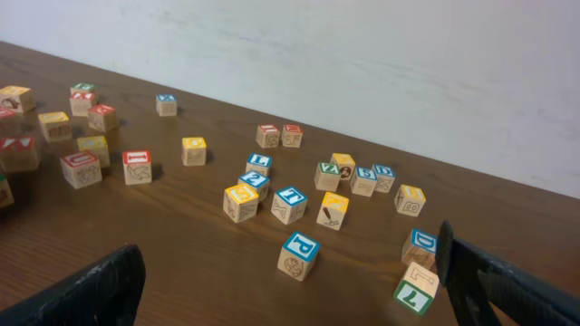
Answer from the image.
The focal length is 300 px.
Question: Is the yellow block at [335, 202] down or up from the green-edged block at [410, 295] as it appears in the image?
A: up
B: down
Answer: A

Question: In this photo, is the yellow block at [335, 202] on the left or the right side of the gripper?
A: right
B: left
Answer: A

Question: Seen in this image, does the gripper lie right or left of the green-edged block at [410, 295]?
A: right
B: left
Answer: B

